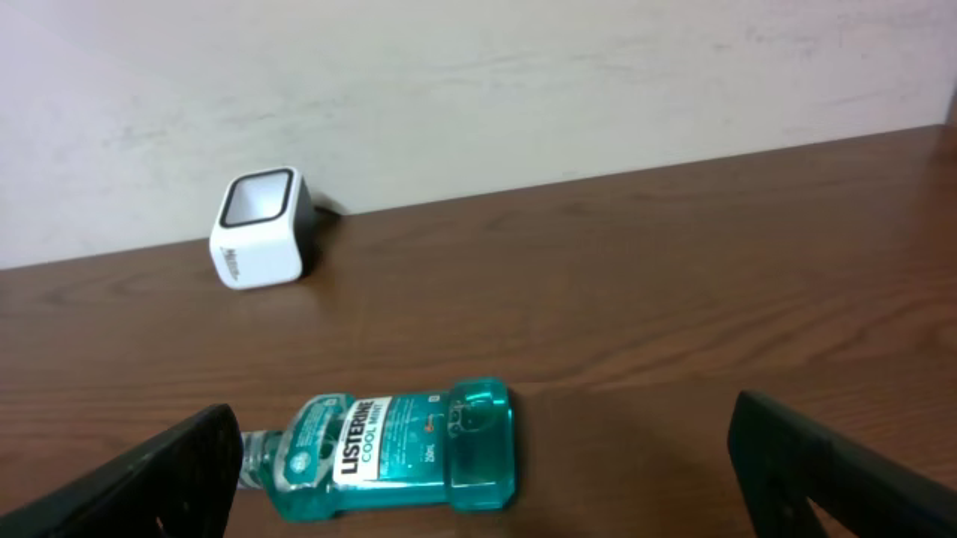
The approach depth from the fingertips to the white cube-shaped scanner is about 363 millimetres.
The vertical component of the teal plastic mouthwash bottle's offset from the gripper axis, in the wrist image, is 119 millimetres down.
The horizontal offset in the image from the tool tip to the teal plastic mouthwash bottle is 34 millimetres to the left.
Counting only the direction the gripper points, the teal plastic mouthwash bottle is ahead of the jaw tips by 117 millimetres.
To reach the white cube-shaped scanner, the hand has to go left.
